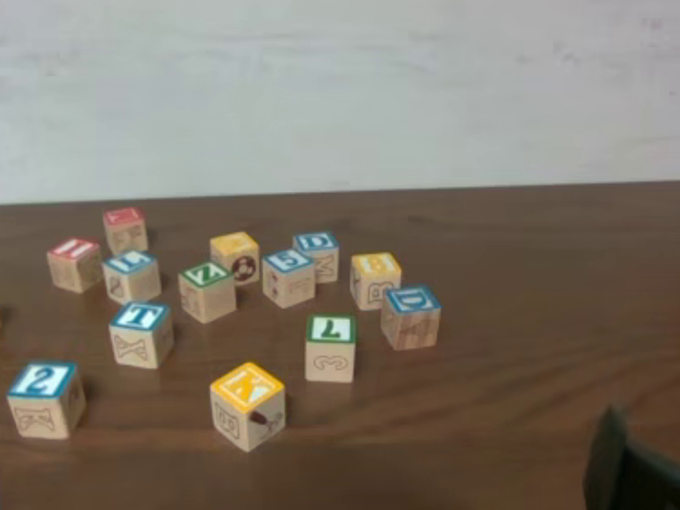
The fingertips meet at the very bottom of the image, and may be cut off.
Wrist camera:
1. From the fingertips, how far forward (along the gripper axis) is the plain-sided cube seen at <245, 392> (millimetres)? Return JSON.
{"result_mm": 189}
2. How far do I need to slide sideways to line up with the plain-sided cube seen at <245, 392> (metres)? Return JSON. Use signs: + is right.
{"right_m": -0.023}
